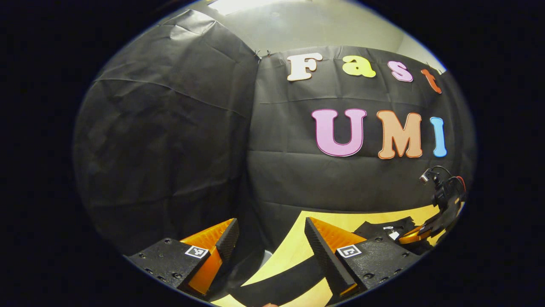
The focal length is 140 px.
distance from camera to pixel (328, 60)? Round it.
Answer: 0.69 m.
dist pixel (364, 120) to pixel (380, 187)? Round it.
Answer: 0.44 m.
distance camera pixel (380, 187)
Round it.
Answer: 0.56 m.
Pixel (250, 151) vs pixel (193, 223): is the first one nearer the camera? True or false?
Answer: False.
